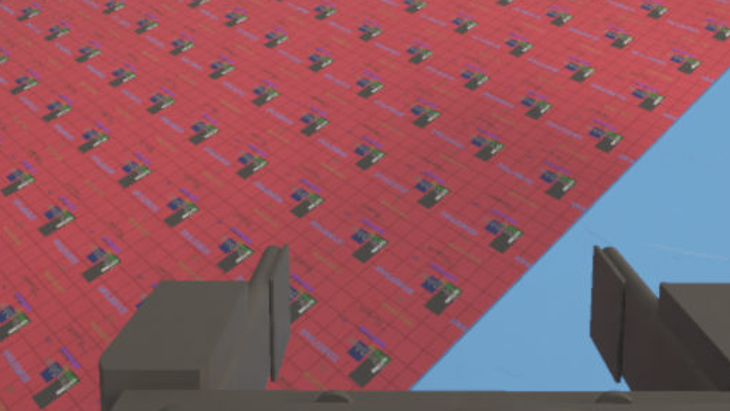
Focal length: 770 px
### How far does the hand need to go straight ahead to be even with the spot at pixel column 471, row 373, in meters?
0.106 meters

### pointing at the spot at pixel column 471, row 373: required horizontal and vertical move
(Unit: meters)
Right 0.018 meters, then down 0.074 meters

